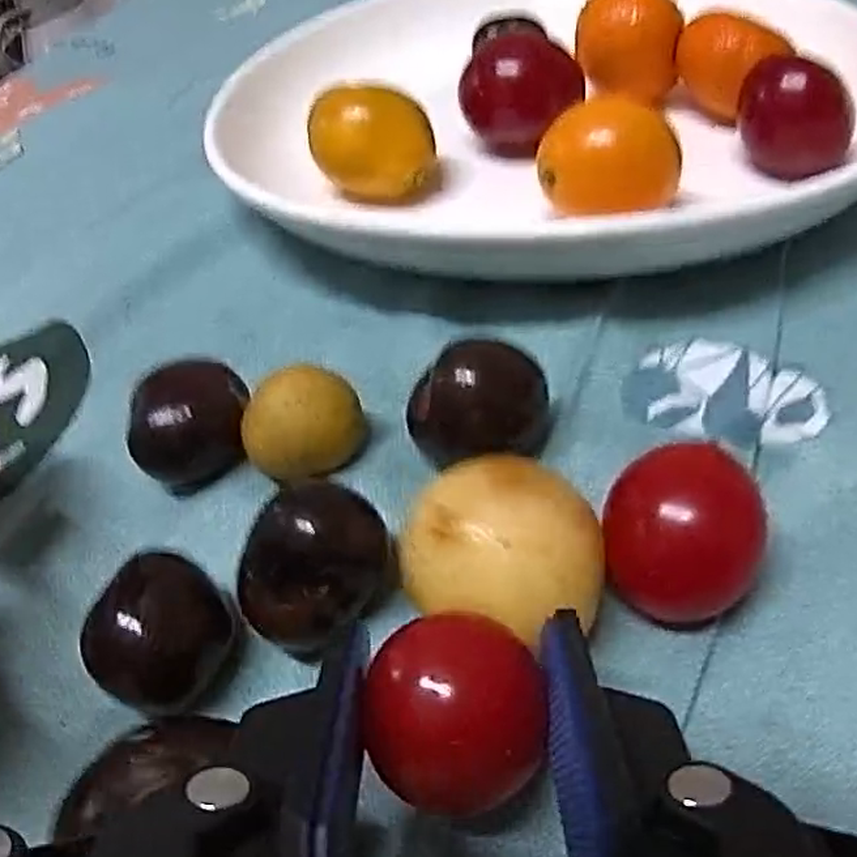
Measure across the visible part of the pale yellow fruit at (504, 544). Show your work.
Real span ≈ 3.5 cm
Edges: (408, 514), (604, 575)
Apparent span = √((604 - 408)² + (575 - 514)²) = 205 px
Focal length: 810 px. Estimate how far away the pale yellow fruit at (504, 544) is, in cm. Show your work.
Depth = focal length · real span / apparent span = 810 · 3.5 / 205 = 13.8 cm
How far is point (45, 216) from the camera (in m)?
0.30
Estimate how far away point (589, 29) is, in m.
0.26
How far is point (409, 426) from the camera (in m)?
0.17
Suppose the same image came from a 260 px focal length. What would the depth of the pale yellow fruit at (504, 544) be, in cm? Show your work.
Depth = focal length · real span / apparent span = 260 · 3.5 / 205 = 4.4 cm
